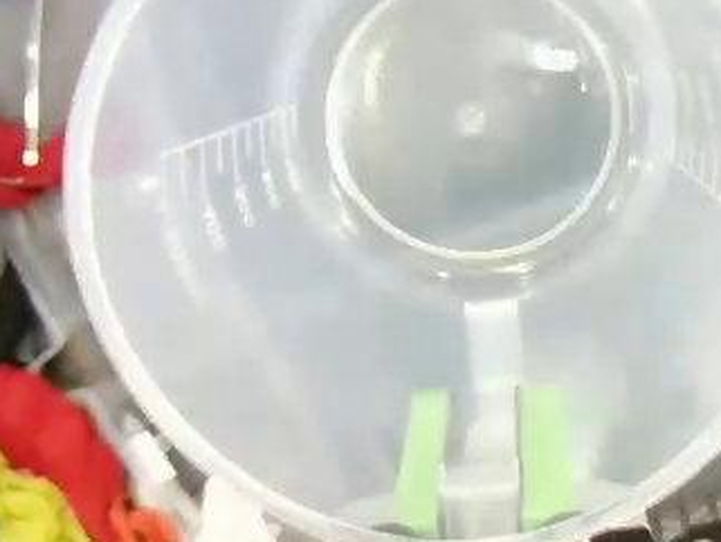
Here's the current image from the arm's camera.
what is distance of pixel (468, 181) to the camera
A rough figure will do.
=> ~18 cm
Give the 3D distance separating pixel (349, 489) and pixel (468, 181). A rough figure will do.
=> ~9 cm
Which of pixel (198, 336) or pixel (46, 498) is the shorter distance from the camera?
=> pixel (198, 336)
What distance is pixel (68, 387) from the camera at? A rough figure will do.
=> ~150 cm
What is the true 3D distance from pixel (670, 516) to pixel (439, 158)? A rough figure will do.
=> ~36 cm
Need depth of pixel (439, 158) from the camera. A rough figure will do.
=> ~18 cm
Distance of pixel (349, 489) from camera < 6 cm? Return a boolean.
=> false
